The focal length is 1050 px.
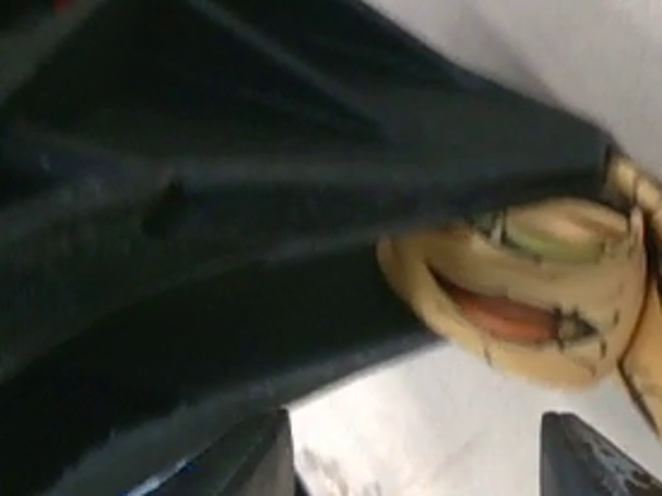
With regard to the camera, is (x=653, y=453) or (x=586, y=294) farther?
(x=653, y=453)

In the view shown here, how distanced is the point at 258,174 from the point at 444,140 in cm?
3.7

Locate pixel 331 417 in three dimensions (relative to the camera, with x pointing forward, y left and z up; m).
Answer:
(0.319, -0.001, -0.050)

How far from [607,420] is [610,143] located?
2.27 inches

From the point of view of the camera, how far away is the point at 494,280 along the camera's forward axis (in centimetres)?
16.4

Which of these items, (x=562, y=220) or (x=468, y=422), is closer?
(x=562, y=220)

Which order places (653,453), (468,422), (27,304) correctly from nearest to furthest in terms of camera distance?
(27,304), (653,453), (468,422)

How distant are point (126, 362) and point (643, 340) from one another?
0.082m

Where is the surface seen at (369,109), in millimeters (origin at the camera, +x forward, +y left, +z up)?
(160, -6, 21)

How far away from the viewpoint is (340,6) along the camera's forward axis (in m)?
0.170

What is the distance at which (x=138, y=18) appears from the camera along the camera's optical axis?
0.155 m

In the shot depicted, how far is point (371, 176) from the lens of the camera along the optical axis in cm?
14.7

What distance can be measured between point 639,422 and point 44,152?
119 millimetres

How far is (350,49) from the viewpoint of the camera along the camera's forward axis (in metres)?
0.172

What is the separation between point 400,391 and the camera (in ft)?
0.896

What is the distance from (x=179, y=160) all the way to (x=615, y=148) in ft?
0.260

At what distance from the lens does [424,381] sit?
10.28 inches

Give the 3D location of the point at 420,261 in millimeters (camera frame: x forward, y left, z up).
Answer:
(173, -15, -2)

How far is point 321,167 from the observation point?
143 mm

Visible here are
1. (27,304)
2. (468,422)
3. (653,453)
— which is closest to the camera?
(27,304)

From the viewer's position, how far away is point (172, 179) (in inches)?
5.04

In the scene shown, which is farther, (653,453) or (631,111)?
(653,453)
